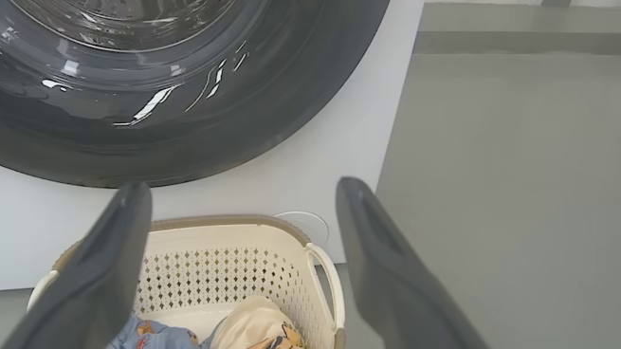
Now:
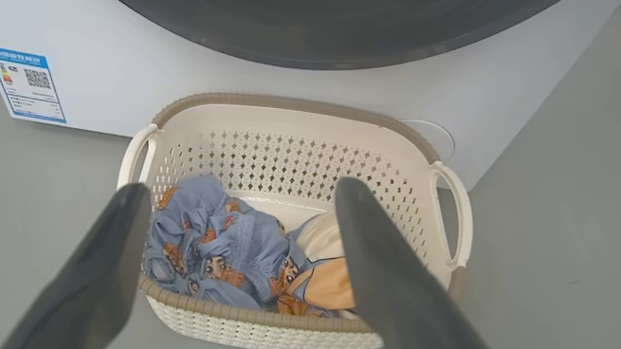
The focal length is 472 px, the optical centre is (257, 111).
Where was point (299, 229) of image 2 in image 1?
[211, 334]
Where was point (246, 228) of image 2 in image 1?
[159, 345]
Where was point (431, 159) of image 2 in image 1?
[304, 242]
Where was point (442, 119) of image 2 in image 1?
[308, 204]
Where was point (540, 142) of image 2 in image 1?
[410, 203]
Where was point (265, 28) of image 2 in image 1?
[135, 165]
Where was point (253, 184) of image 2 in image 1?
[161, 304]
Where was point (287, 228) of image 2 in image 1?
[199, 335]
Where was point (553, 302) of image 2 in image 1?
hidden
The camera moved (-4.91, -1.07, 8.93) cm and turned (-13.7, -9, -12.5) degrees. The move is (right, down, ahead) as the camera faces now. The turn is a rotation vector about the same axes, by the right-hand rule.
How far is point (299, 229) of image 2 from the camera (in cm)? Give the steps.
Match in image 1: (211, 334)
Lens distortion: small
Corrected for the turn = (211, 334) rotated by (13.7, 9, 12.5) degrees = (254, 201)
Disparity in x = 254 - 299 = -45 px
Pixels from centre = 254 - 257 = -3 px
Depth = (focal length * move right - pixels from centre * move ahead) / disparity = (472 * (-4.91) - (-3) * 8.93) / (-45) = (-2317.52 - (-26.79)) / (-45) = -2290.73 / (-45) = 50.9 cm
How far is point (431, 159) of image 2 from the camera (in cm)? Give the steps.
Match in image 1: (304, 242)
Lens distortion: small
Corrected for the turn = (304, 242) rotated by (13.7, 9, 12.5) degrees = (360, 143)
Disparity in x = 360 - 431 = -71 px
Pixels from centre = 360 - 257 = 103 px
Depth = (focal length * move right - pixels from centre * move ahead) / disparity = (472 * (-4.91) - 103 * 8.93) / (-71) = (-2317.52 - 919.79) / (-71) = -3237.31 / (-71) = 45.6 cm
